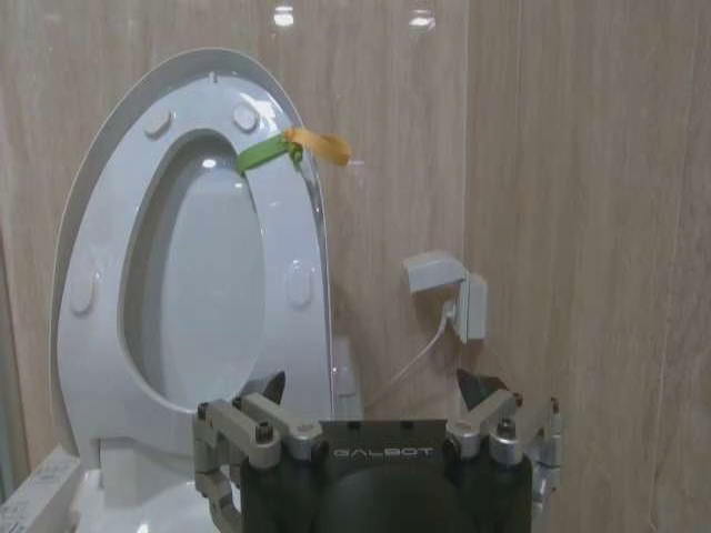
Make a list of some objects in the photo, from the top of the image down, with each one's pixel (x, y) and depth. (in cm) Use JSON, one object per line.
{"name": "green and yellow strap", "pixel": [334, 149], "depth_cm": 50.3}
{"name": "white wall socket", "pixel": [438, 269], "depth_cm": 72.7}
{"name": "white toilet", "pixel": [183, 280], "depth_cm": 56.4}

